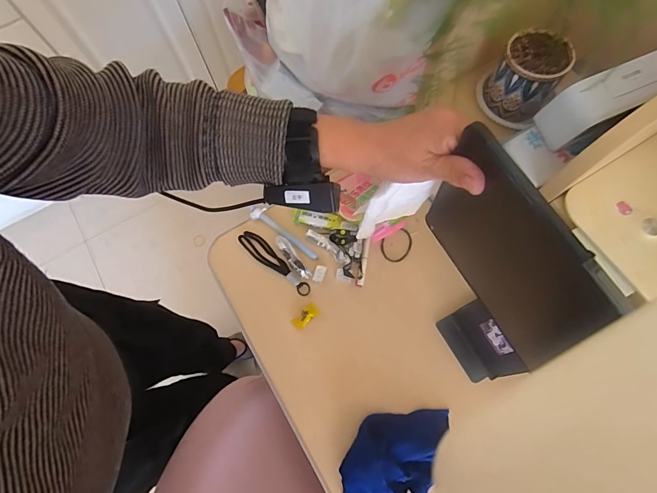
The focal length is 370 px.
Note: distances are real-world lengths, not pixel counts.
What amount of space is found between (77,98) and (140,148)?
0.058 m

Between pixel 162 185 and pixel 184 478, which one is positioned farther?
pixel 184 478

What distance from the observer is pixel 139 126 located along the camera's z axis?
0.950 feet

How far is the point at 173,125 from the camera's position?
0.294 meters

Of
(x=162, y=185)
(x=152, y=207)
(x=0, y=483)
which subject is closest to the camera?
(x=0, y=483)

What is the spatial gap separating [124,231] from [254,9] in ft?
3.731

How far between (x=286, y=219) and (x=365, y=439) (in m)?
0.357

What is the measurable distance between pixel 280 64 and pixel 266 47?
2.26 inches

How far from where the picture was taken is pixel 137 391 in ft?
1.674

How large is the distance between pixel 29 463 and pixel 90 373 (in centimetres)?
7.8

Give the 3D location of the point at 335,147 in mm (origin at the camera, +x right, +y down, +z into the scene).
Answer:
(6, -86, 314)

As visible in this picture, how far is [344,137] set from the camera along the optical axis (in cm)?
31.1

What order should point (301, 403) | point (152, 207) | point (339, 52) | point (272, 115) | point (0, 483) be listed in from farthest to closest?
point (152, 207), point (301, 403), point (339, 52), point (272, 115), point (0, 483)

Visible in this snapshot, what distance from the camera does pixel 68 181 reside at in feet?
0.913

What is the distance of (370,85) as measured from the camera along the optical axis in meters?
0.460

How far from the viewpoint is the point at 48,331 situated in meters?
0.252

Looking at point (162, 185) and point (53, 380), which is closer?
point (53, 380)

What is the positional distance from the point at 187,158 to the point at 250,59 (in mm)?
337

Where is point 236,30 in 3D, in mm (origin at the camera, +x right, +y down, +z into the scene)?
(-139, -327, 555)

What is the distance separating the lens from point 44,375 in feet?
0.803

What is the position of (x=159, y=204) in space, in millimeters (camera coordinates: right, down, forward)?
(-628, -155, 1356)

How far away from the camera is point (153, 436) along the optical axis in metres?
0.502

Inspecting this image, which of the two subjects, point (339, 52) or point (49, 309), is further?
point (339, 52)
